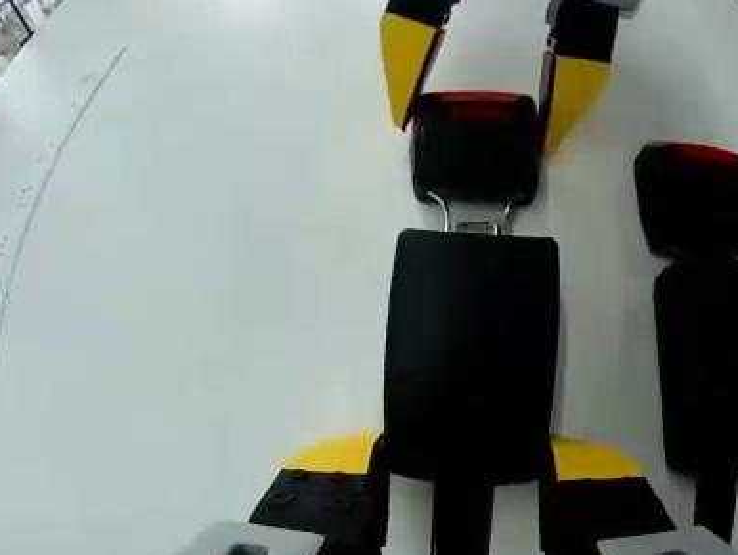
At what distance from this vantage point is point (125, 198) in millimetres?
192

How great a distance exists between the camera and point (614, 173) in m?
0.15

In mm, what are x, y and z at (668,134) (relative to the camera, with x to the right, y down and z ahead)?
(141, -68, 147)

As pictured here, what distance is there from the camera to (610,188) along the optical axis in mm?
144

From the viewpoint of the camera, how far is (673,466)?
0.326ft

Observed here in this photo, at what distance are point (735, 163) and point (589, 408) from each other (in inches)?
4.47

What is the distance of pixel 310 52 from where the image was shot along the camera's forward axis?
0.670 feet

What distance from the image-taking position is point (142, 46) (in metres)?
0.26

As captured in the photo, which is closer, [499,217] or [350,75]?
[499,217]

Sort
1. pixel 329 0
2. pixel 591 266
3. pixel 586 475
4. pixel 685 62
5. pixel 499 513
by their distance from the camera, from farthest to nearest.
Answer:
pixel 329 0 > pixel 685 62 > pixel 591 266 > pixel 499 513 > pixel 586 475

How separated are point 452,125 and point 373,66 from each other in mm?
77

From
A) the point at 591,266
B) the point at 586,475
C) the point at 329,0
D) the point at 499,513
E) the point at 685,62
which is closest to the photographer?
the point at 586,475

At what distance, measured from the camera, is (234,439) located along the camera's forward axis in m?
0.14

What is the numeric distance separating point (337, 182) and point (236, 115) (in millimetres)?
79

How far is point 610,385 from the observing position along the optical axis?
0.390 feet

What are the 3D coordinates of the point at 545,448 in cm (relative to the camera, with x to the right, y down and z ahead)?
(4.7, 5.0, 10.0)

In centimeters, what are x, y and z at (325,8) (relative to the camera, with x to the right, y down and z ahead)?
(-3.6, -17.0, 22.1)

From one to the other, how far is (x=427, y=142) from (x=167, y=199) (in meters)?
0.13

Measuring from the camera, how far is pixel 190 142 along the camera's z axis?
19.6cm

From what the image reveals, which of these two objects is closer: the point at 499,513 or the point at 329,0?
the point at 499,513

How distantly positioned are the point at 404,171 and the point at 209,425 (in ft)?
0.42

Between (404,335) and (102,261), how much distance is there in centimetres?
16.8

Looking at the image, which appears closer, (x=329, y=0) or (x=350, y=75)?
(x=350, y=75)
